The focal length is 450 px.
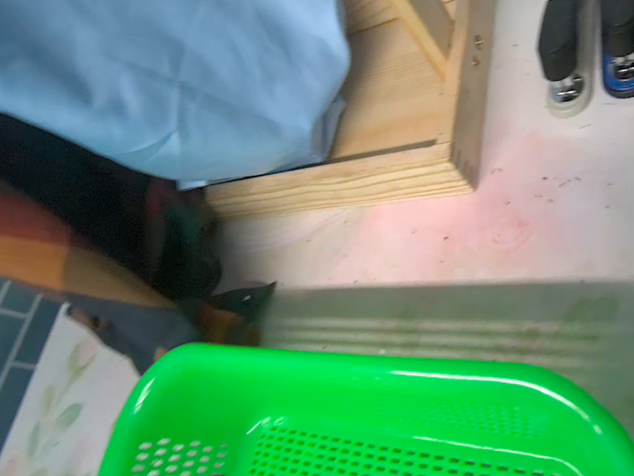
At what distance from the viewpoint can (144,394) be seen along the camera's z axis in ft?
1.26

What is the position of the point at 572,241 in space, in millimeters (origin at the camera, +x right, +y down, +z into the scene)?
(188, 3, 294)

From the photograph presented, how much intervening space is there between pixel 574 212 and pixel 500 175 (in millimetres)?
74

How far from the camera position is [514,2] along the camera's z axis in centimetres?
41.6

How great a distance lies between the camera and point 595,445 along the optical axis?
17.5cm

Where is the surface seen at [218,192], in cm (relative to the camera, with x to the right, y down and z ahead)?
(-9.5, -4.5, 52.5)

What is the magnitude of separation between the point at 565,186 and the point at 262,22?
0.30 meters

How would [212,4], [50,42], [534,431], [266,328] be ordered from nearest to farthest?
[534,431], [50,42], [212,4], [266,328]

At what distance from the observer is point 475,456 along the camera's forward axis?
289 mm

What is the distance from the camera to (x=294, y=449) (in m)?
0.39

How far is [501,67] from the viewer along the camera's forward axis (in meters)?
0.40

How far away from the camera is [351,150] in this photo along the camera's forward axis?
48.4cm

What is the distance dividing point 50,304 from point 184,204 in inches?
17.00

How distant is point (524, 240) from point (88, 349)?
23.27 inches

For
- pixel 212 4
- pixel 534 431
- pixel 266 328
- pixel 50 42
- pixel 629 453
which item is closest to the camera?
pixel 629 453

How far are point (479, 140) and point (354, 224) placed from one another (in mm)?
144

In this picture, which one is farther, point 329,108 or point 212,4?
point 329,108

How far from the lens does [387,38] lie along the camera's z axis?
0.51 m

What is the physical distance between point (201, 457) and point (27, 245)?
0.646 feet

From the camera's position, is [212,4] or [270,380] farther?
[212,4]

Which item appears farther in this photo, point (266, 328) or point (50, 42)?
point (266, 328)

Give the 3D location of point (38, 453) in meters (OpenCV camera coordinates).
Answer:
(-0.324, 0.246, 0.672)

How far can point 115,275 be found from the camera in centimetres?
40.9
